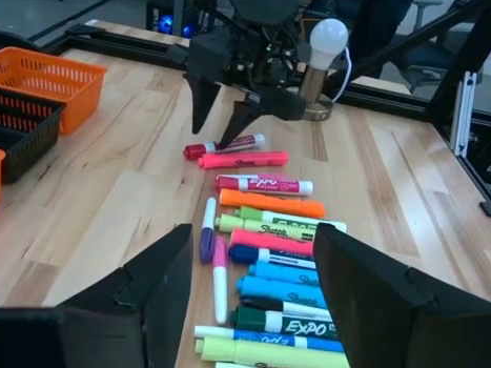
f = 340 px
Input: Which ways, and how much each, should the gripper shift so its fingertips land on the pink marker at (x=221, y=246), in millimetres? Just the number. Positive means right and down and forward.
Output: -15, 116, 192
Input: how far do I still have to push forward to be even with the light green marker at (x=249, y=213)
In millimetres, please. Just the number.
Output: 235
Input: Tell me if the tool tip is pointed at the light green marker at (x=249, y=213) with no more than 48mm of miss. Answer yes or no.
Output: No
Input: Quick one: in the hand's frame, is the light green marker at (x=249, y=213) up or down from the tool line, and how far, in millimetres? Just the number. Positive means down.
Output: 101
